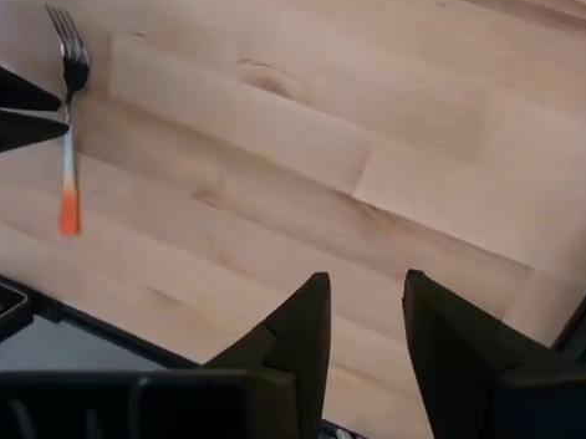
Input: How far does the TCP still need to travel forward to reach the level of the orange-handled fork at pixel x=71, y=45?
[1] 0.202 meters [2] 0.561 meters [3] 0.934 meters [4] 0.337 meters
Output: [1]
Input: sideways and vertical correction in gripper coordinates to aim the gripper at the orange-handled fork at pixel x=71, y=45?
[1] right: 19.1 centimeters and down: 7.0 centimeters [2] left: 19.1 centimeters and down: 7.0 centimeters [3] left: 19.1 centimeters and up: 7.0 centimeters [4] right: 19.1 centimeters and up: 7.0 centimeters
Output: [3]
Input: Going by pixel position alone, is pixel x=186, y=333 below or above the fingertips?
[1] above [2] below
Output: [2]
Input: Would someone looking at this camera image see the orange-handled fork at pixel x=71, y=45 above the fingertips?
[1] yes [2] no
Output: [1]
